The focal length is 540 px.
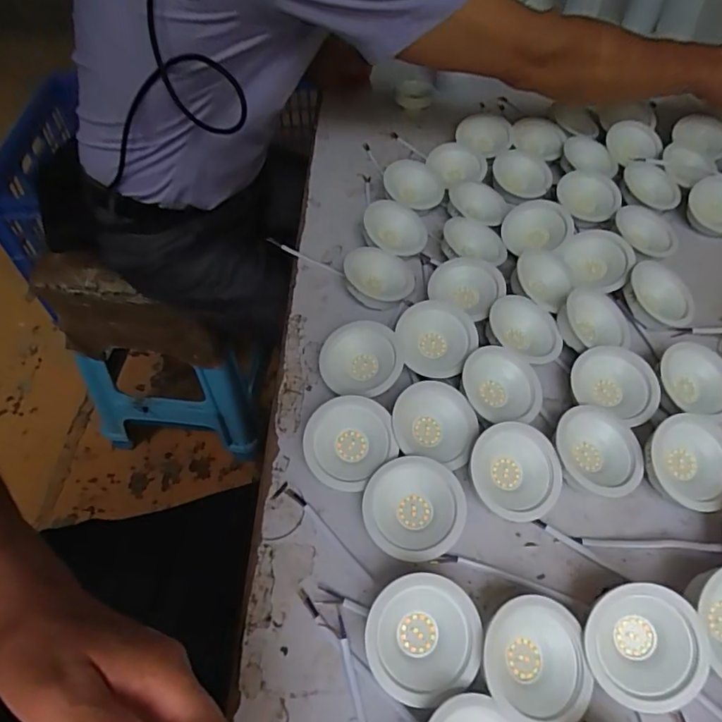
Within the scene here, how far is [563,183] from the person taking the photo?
0.655 metres

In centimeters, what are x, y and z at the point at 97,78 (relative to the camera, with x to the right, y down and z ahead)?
(-31.0, -33.3, 63.4)

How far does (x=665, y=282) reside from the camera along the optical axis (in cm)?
53.5

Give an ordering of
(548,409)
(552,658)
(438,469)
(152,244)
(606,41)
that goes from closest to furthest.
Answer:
1. (552,658)
2. (438,469)
3. (548,409)
4. (606,41)
5. (152,244)

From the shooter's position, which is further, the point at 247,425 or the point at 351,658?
the point at 247,425

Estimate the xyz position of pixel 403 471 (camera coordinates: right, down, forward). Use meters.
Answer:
(0.032, 0.082, 0.402)

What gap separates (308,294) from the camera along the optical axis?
1.865ft

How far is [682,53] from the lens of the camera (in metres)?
0.614

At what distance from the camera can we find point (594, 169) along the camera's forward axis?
674mm

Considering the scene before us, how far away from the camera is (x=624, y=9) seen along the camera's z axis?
1062 millimetres

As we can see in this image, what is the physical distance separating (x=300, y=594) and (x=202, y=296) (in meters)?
0.559

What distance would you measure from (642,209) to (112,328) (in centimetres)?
88.6

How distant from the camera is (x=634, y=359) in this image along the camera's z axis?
0.469 m

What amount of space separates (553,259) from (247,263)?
1.520ft

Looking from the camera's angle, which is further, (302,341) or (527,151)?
(527,151)

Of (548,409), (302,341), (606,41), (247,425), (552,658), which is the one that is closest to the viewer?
(552,658)

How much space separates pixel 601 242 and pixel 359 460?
0.359 meters

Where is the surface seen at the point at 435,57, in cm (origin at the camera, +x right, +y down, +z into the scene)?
(8.0, -32.8, 58.2)

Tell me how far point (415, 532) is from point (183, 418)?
911mm

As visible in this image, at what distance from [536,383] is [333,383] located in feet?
0.579

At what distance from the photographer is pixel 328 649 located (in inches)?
13.89

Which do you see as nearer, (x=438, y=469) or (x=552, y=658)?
(x=552, y=658)

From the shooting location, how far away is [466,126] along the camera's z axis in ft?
2.401
